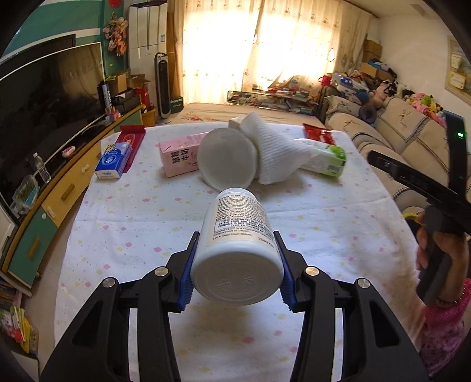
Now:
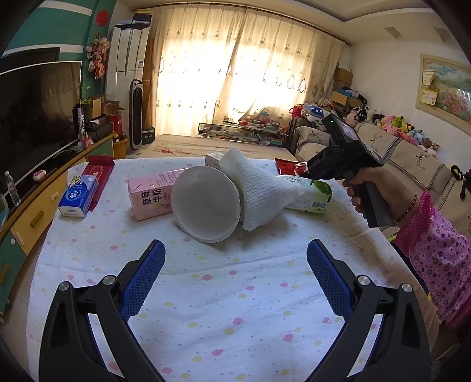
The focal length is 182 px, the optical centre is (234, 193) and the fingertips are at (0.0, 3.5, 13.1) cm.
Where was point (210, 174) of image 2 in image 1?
[232, 135]
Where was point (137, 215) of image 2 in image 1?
[167, 173]
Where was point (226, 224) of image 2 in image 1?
[244, 178]
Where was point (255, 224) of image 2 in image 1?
[270, 178]
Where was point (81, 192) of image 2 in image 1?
[116, 157]
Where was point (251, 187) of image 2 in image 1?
[267, 146]
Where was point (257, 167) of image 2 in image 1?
[273, 129]
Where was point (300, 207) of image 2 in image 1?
[316, 169]
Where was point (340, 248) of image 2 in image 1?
[351, 210]
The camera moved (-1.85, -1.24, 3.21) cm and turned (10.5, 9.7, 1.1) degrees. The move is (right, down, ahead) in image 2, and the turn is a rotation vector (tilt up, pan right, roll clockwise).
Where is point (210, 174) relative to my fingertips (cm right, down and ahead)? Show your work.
Same point in image 1: (232, 135)
Lens distortion: too large to triangulate
Depth ≈ 20.5 cm
Right of the camera ≈ -2.7 cm
Down from the camera ≈ -2.3 cm
From the fingertips = (right, down, depth) - fingertips = (-2.7, -2.3, 20.5) - (0.0, 3.5, 13.1) = (-2.7, -5.8, 7.4) cm
Would closing now pinch that exact spot? no
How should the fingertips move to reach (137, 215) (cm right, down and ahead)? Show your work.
Same point in image 1: (167, 173)
Lens distortion: too large to triangulate
Depth ≈ 22.2 cm
Right of the camera ≈ -13.3 cm
Down from the camera ≈ 3.0 cm
From the fingertips = (right, down, depth) - fingertips = (-13.3, 3.0, 22.2) - (0.0, 3.5, 13.1) = (-13.3, -0.5, 9.1) cm
Would closing now pinch that exact spot? no
